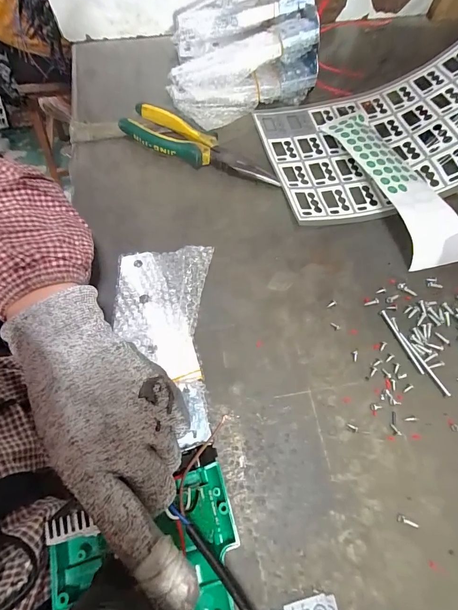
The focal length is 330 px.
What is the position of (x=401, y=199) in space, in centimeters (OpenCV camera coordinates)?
(17.0, -10.6, 32.8)

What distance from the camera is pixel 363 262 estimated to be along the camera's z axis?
0.33m

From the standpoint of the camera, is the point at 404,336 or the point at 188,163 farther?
the point at 188,163

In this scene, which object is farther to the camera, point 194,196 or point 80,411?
point 194,196

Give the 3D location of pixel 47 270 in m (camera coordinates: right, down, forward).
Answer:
(-0.125, -0.025, 0.221)

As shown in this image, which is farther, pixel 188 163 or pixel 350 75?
pixel 350 75

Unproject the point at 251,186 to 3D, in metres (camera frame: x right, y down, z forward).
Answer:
(0.025, -0.130, 0.355)

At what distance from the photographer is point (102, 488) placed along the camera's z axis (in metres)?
0.16

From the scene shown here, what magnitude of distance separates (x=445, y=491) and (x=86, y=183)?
0.43 m

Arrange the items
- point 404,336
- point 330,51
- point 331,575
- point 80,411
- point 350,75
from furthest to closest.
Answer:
1. point 330,51
2. point 350,75
3. point 404,336
4. point 331,575
5. point 80,411

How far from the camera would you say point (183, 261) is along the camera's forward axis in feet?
0.94

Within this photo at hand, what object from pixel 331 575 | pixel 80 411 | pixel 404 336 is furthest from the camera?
pixel 404 336

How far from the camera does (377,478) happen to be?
0.26 metres

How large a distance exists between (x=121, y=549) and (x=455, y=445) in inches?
10.18

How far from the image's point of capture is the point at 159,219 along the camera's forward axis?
1.103 ft

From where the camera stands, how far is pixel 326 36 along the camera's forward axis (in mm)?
478

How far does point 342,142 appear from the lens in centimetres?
36.3

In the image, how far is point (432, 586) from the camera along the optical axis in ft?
0.79

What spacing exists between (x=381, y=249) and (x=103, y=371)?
286 millimetres

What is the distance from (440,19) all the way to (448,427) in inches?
23.36

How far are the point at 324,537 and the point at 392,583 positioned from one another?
5.0cm

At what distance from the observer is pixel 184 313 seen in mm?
269

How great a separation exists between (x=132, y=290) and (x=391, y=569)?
28.3cm
